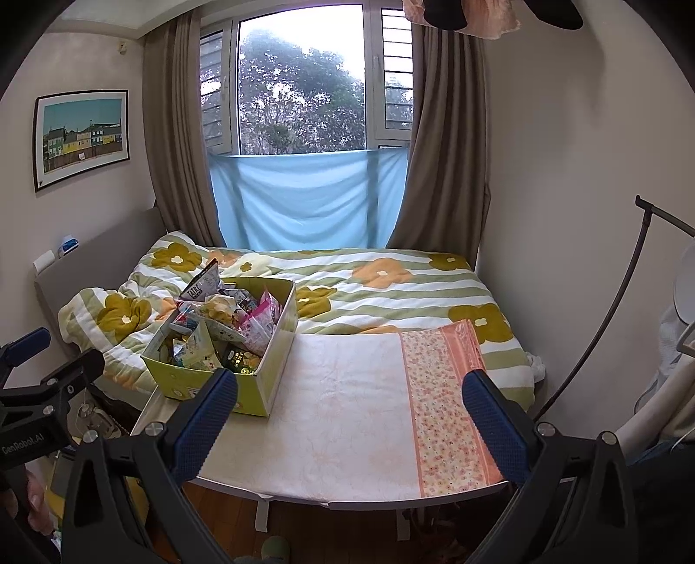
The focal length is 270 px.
(1) which one closer to camera, point 378,127 or the pale cloth at 347,411?
Solution: The pale cloth at 347,411
(2) I want to know how far point 528,325 is from the camera. Report lengths in cm. Roughly is fine. Don't use digits.
Solution: One hundred two centimetres
(3) The bed at 391,286 is how far from the camera, in cm? Roughly is fine. Don't use digits.
Solution: One hundred twenty-one centimetres
(4) Can you tell how far point 395,463 is from the camera, in cm? Roughly is fine. Don't use digits.
Solution: Thirty-seven centimetres
(5) Roughly how far is point 317,118 from the bed at 391,286 in the actual scene, in cm? Roughly is fine. Don't use digits.
Solution: One hundred twenty-two centimetres
(6) Report the depth value at point 401,141. Report lengths in cm. Roughly is fine. Don't use digits.
Solution: One hundred fifty centimetres
(7) Depth ordering question: point 171,111 in front of point 442,482 relative to the camera?
Solution: No
(8) distance from camera to point 317,118, in cm? Roughly is fine. Don't use digits.
Solution: One hundred forty-seven centimetres
